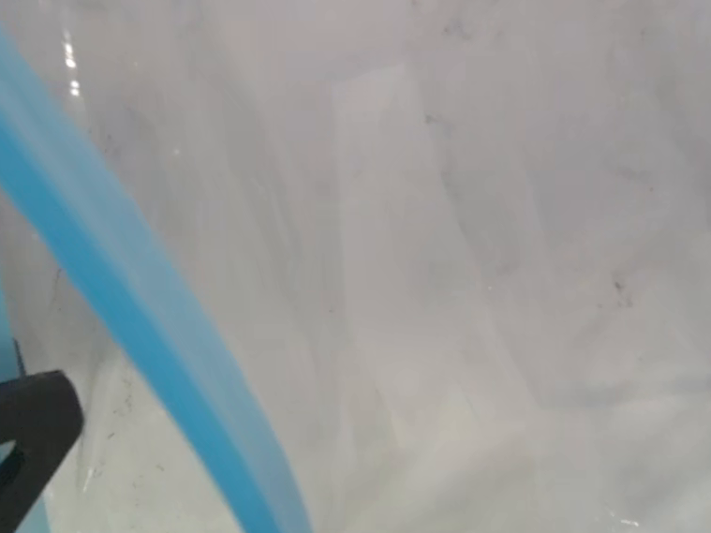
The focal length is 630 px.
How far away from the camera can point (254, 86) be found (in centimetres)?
23.1

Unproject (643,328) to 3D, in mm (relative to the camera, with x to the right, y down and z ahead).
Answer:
(104, 21, 244)

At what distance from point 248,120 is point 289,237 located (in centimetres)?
4.4

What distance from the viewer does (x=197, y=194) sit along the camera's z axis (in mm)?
223

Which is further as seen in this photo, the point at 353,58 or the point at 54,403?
the point at 353,58

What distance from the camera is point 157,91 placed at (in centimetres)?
22.4

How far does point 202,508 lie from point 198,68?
146 mm

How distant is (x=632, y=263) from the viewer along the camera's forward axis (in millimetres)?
247

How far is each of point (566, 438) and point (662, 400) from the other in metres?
0.04

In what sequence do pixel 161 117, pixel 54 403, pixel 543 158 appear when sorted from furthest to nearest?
pixel 543 158 > pixel 161 117 > pixel 54 403

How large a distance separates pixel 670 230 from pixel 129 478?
0.21 meters

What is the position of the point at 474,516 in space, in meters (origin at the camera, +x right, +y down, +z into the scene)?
(0.039, 0.080, 0.226)

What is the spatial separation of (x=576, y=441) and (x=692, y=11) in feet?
0.55

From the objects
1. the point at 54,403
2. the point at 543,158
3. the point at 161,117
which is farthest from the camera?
the point at 543,158

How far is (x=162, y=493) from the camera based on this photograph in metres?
0.21

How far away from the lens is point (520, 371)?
235 mm

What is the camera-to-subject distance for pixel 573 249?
24.4 cm

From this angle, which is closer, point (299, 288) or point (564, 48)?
point (299, 288)

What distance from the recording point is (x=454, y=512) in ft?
0.74

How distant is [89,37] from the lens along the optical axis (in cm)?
22.3

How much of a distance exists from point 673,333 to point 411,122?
121 mm

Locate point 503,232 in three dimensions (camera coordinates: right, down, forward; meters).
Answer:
(0.053, -0.012, 0.240)

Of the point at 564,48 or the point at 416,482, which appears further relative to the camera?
the point at 564,48
